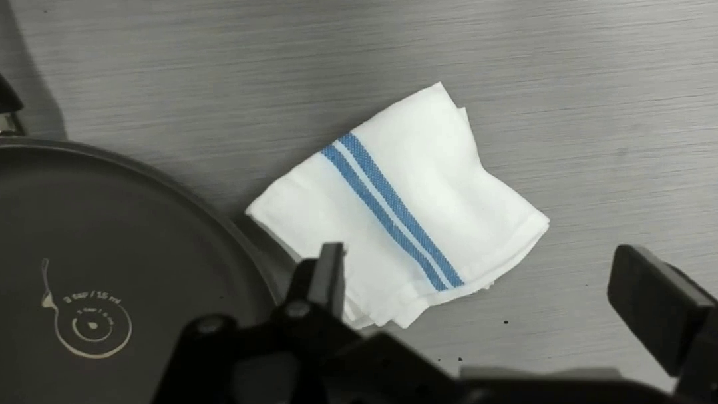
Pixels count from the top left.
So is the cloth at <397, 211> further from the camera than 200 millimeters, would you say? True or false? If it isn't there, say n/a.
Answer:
true
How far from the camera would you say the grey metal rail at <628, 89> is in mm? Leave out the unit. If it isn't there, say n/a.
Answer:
n/a
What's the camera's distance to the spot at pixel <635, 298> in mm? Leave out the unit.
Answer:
142
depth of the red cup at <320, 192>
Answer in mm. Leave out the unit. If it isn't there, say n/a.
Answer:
n/a
